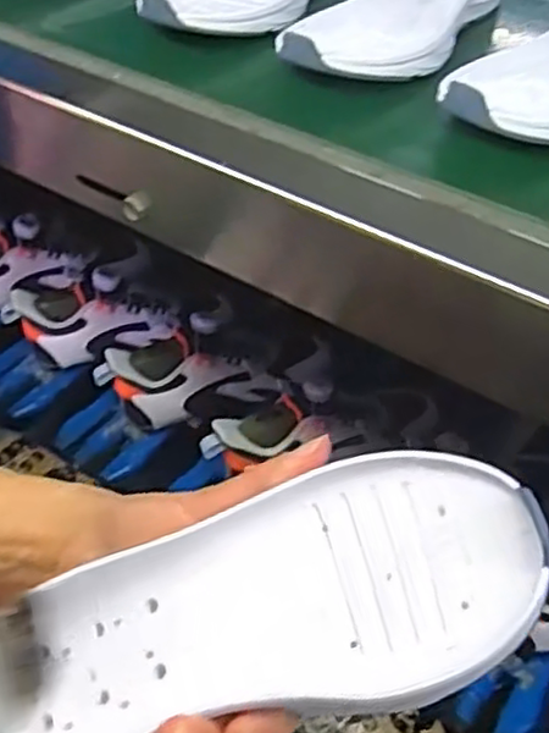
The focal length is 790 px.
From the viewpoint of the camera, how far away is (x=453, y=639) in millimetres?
281

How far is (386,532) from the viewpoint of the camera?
311 millimetres

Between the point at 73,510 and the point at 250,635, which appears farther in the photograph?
the point at 73,510

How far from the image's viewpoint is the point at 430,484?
307mm

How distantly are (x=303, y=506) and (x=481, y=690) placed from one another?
385 mm

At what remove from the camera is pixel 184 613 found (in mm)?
325

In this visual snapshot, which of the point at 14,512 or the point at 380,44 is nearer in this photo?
the point at 14,512

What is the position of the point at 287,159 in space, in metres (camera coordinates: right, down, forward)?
(0.007, -0.112, 0.417)

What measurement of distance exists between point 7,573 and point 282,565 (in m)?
0.122

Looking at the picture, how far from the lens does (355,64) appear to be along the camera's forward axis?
0.444m

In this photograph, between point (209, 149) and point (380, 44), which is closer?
point (209, 149)

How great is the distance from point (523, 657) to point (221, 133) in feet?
1.544

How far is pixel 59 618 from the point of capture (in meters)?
0.333

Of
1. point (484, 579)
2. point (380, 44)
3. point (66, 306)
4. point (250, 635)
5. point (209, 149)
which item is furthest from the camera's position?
point (66, 306)

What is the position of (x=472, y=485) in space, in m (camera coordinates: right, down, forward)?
(0.076, 0.045, 0.298)

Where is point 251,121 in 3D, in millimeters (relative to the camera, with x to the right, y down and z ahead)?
(-13, -143, 449)

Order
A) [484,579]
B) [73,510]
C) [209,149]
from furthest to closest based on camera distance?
[209,149], [73,510], [484,579]

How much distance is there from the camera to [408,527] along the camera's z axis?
1.007 ft

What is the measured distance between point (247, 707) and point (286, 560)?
53mm

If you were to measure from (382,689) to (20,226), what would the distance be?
744 millimetres

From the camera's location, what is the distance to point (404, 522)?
309 mm

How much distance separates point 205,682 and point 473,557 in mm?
109

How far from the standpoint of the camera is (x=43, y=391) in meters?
0.873
